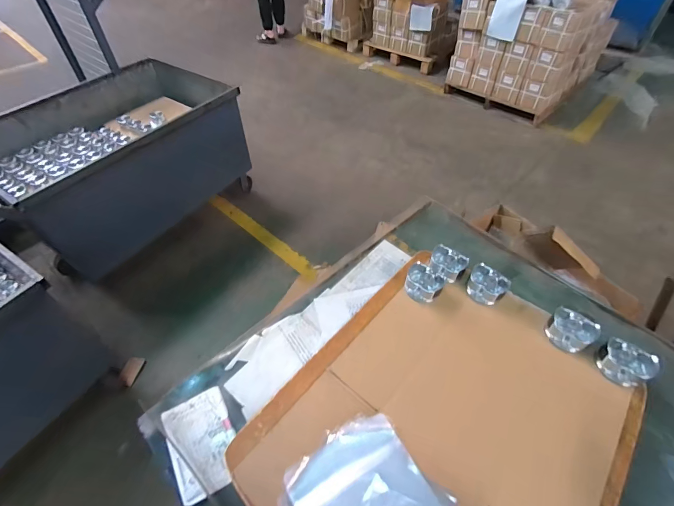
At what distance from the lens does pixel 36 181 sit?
1.479 m

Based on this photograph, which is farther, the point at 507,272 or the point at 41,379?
the point at 41,379

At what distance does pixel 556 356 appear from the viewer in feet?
2.272

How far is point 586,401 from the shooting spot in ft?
2.071

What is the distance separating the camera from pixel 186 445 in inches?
23.04

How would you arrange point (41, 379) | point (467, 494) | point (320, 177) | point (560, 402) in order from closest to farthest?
1. point (467, 494)
2. point (560, 402)
3. point (41, 379)
4. point (320, 177)

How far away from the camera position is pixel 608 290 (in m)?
1.134

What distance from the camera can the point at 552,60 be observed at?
2280 mm

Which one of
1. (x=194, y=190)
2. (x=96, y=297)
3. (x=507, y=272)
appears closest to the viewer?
(x=507, y=272)

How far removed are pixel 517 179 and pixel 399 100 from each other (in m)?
0.976

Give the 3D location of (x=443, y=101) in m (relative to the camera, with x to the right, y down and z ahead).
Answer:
(0.792, -1.129, 2.621)

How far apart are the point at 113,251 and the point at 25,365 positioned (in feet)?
2.083

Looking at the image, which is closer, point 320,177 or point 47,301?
point 47,301

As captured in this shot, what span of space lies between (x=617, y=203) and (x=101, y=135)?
2.694m

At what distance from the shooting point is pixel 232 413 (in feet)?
2.044

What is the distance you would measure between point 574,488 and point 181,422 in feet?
2.086

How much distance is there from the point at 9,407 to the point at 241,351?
0.974 m

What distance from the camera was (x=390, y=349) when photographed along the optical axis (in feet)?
2.265

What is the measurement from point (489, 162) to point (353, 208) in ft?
3.366

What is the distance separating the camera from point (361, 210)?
206.9 cm

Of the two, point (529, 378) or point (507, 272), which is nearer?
point (529, 378)

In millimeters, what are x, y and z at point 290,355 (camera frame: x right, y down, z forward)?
(-92, 203, 697)

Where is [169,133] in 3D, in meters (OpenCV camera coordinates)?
(-0.739, -0.529, 1.556)
